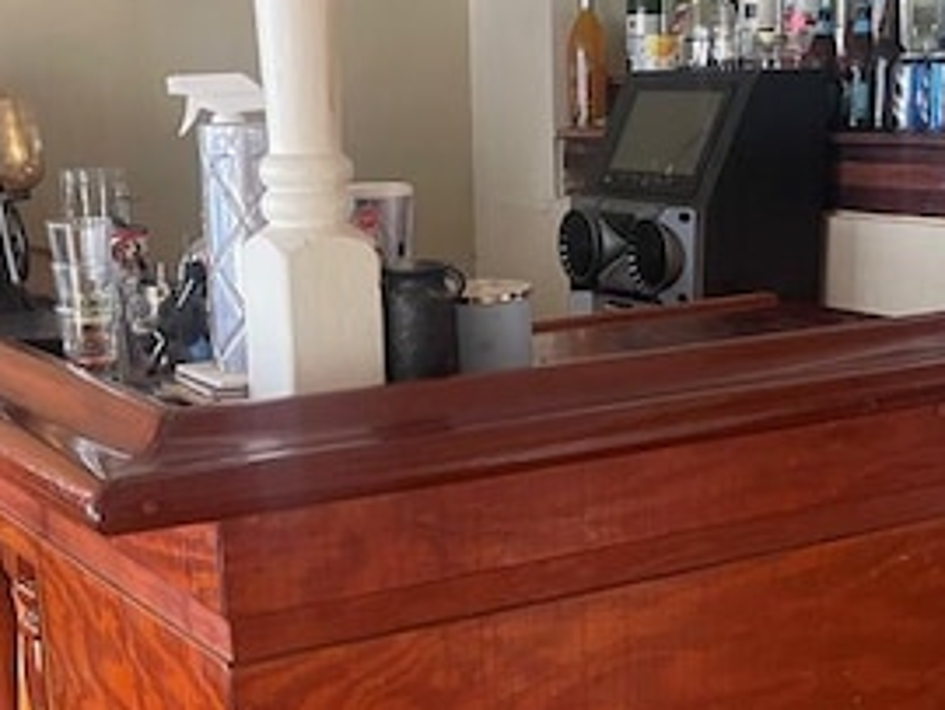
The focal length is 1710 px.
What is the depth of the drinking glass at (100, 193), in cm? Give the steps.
Edges: (59, 196), (131, 196)
True size ≈ 9.0 cm
Size in the image = 131 - 59 = 72 px
Depth = focal length · true size / size in the image = 1710 · 9.0 / 72 = 213.8 cm
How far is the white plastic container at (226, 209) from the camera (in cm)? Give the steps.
Edges: (193, 73), (241, 383)
True size ≈ 27.6 cm
Size in the image = √((241 - 193)² + (383 - 73)²) = 314 px
Depth = focal length · true size / size in the image = 1710 · 27.6 / 314 = 150.3 cm
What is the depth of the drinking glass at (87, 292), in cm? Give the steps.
Edges: (79, 216), (91, 368)
True size ≈ 15.9 cm
Size in the image = √((91 - 79)² + (368 - 216)²) = 152 px
Depth = focal length · true size / size in the image = 1710 · 15.9 / 152 = 178.9 cm
